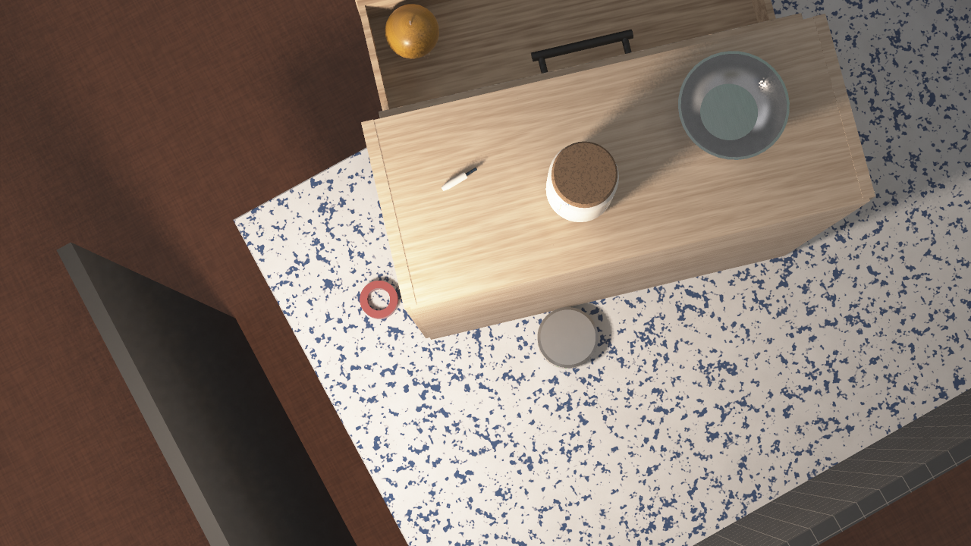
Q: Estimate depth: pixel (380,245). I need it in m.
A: 2.00 meters
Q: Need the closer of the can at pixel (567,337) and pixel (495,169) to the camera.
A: pixel (495,169)
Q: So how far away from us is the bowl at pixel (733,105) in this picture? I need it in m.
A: 1.55 meters
